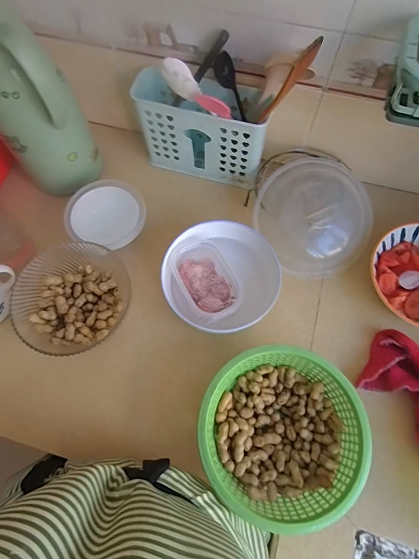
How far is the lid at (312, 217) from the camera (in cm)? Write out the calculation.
Edge pixels: (311, 156), (311, 277)
Actual size ~ 19.2 cm
Apparent size = 277 - 156 = 121 px
Focal length ~ 340 px
Distance = focal length * actual size / apparent size = 340 * 19.2 / 121 = 54.0 cm
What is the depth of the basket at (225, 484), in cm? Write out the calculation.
Edge pixels: (283, 345), (283, 535)
Actual size ~ 24.6 cm
Apparent size = 535 - 345 = 190 px
Distance = focal length * actual size / apparent size = 340 * 24.6 / 190 = 44.0 cm
